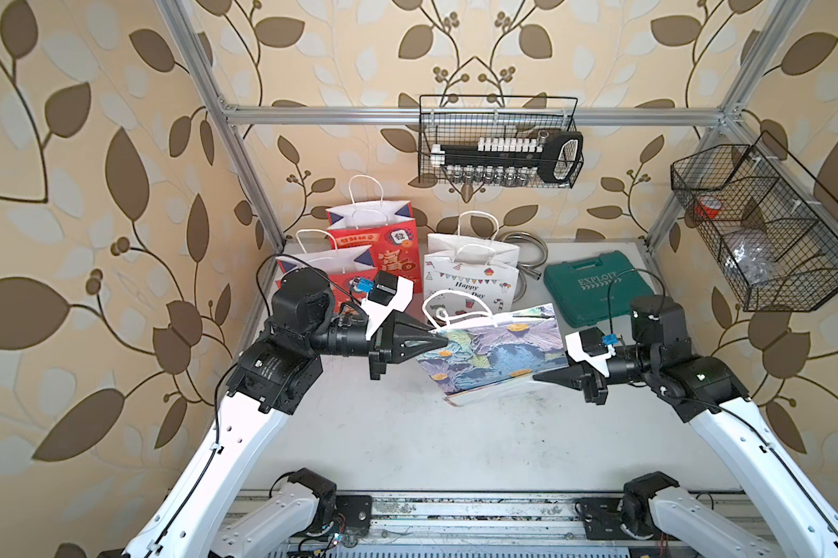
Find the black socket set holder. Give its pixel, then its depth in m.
(503, 161), 0.863 m
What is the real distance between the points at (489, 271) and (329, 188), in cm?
56.0
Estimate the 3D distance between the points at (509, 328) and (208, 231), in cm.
78.0
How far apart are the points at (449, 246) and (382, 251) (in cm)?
19.8
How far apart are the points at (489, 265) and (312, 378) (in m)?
0.46
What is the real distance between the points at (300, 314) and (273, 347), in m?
0.07
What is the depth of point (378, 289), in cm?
44.8
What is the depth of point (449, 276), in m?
0.87
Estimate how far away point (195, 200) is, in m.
0.87
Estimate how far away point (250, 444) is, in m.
0.42
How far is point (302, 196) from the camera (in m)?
1.14
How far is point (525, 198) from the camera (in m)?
1.14
